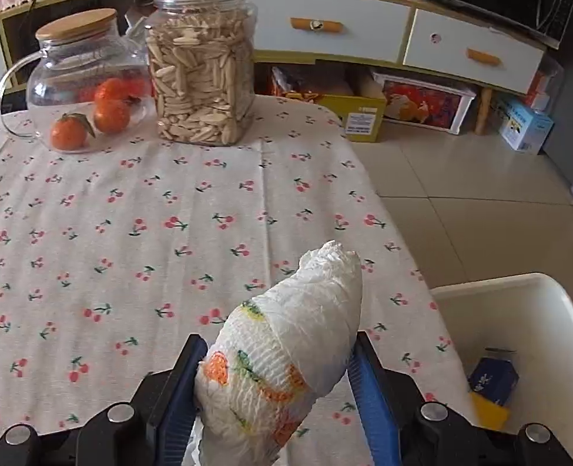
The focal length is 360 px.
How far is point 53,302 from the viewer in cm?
20.9

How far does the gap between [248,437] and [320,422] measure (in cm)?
11.4

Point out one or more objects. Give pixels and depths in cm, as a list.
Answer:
- cherry-print tablecloth [50, 278]: 22.2 cm
- rolled white diaper [285, 377]: 8.5 cm

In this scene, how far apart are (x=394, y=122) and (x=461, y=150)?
22.6 centimetres

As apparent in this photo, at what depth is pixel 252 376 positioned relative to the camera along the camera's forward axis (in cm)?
8.4

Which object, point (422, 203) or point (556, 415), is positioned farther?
point (422, 203)

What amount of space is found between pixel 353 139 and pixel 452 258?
16.31 inches

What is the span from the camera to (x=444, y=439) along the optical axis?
2.41 inches

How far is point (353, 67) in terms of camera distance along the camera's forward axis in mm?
1045

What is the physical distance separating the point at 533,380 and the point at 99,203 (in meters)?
0.52

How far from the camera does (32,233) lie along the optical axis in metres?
0.25

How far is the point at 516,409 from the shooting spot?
1.226 feet

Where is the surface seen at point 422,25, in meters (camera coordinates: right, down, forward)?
(0.351, -0.538, 0.777)

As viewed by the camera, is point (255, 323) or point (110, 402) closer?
point (255, 323)

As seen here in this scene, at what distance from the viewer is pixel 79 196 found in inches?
10.95

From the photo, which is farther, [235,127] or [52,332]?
[235,127]

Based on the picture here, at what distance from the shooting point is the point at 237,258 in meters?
0.25

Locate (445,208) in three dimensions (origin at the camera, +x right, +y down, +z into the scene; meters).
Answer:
(0.378, -0.062, 0.806)
